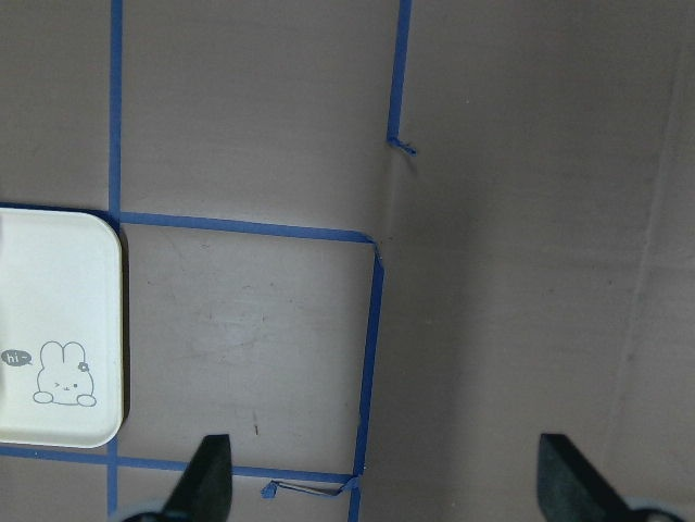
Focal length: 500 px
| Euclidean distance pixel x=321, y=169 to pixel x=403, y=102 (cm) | 9 |
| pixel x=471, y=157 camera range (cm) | 44 |
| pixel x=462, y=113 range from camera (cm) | 43 |
